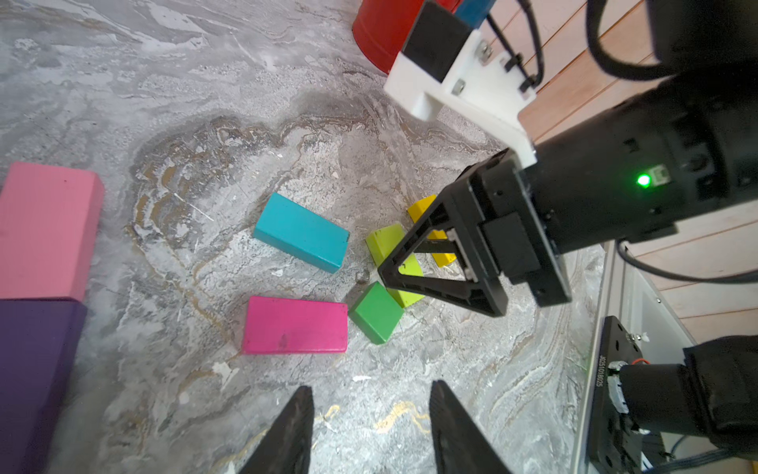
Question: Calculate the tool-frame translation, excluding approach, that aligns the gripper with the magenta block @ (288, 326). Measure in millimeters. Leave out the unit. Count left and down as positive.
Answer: [+48, +21]

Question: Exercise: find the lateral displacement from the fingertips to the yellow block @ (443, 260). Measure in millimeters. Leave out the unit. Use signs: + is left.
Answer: -64

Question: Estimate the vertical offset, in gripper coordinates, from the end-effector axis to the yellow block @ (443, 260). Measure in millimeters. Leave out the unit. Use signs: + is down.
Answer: +34

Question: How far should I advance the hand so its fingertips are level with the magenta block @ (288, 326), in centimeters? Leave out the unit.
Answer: 5.3

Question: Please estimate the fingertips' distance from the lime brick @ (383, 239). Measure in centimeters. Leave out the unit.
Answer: 12.3

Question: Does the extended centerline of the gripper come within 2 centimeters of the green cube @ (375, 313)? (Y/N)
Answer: N.

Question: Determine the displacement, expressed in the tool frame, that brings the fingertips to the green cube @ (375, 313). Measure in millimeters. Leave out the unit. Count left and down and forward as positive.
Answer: [-2, +34, +79]

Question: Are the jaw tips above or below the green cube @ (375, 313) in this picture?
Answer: Below.

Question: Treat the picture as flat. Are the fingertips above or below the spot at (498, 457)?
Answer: Above.

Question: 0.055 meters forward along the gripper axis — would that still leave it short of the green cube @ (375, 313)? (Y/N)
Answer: Y.

